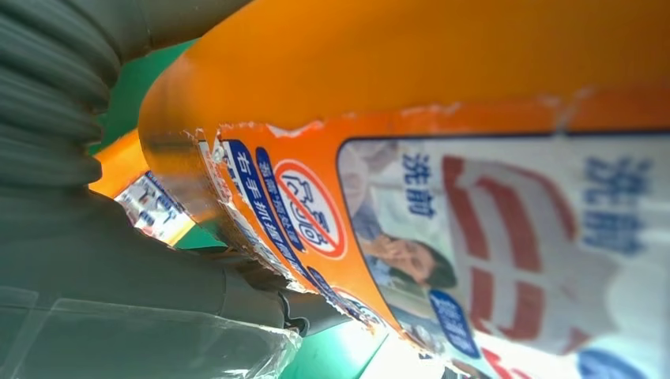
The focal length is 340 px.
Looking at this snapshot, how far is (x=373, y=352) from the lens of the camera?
0.727 m

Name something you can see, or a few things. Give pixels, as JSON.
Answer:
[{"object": "held bottle", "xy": [442, 158]}]
